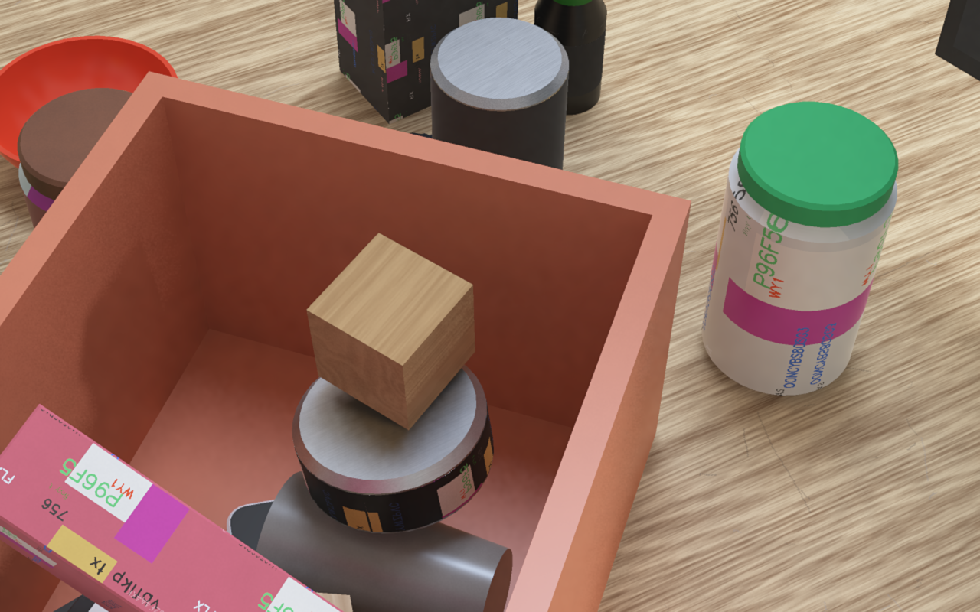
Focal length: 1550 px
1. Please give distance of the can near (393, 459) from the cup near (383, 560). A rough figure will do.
~2 in
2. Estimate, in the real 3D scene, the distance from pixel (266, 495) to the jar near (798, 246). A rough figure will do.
~11 in
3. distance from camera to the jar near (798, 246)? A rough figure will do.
~29 in
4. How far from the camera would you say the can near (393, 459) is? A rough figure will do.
~25 in
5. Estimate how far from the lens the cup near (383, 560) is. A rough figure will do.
~26 in
